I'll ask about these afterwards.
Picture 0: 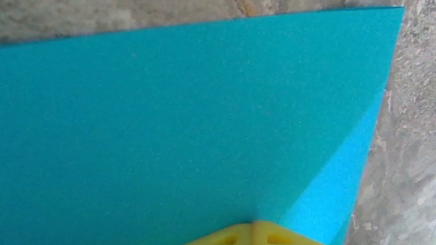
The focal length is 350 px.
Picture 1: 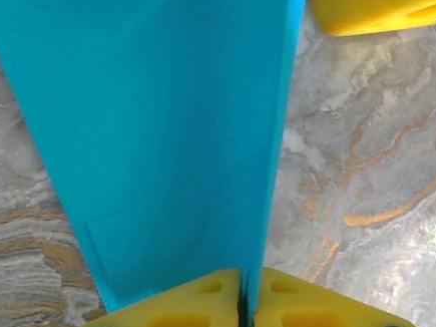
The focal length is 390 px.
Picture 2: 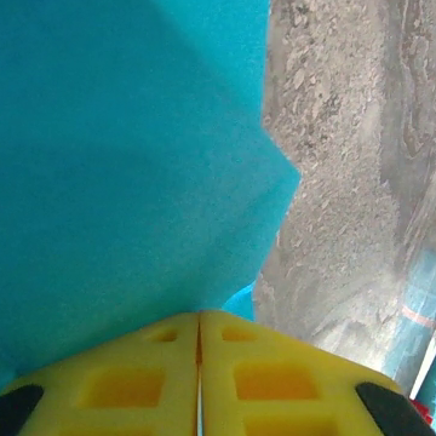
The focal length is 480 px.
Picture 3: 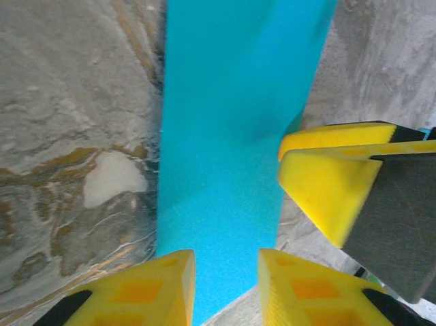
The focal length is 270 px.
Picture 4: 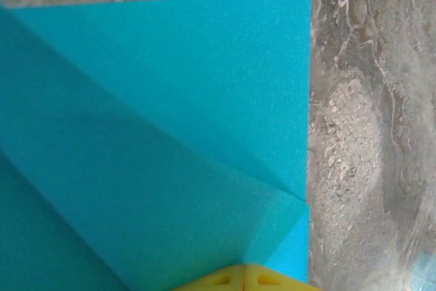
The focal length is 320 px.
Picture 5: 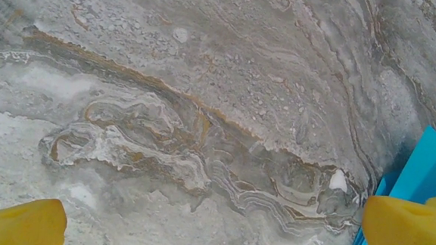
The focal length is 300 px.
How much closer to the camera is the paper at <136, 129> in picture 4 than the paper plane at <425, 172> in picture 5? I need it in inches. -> 8.5 inches
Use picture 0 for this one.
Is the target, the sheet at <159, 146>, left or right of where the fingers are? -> Left
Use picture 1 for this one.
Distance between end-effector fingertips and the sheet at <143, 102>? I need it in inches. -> 2.1 inches
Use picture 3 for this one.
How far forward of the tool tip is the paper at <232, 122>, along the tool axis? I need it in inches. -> 1.8 inches
